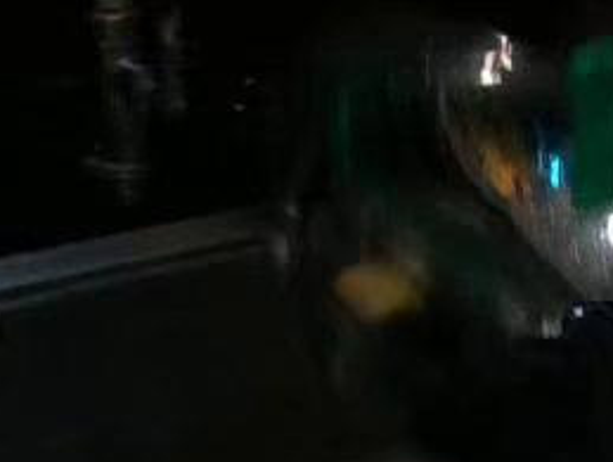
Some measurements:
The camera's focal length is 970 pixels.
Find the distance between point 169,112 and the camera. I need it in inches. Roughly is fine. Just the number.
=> 20
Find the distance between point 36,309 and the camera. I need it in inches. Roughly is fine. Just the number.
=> 19
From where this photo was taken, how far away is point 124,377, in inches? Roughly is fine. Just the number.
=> 20
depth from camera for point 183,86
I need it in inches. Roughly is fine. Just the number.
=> 20
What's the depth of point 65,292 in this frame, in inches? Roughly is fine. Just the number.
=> 20
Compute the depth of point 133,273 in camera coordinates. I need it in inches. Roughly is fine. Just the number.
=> 20
